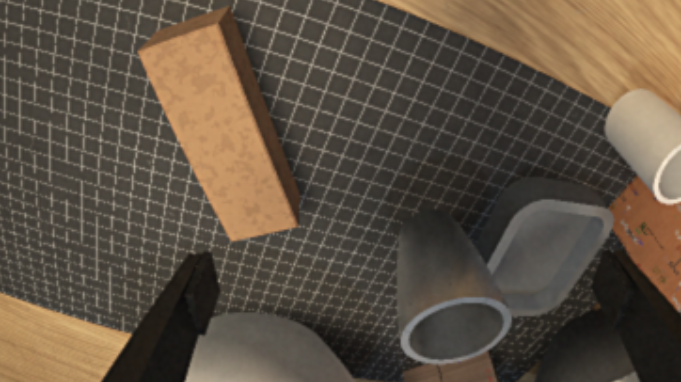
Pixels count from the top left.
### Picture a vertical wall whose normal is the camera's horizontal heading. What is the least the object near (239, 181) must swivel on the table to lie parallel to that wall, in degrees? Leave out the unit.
75

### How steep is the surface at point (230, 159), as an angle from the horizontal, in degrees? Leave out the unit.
0

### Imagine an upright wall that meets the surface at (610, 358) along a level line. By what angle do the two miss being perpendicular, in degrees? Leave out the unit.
68

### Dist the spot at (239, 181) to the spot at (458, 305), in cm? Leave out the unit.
11.2

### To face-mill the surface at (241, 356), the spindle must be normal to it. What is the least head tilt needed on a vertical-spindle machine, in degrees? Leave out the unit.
69

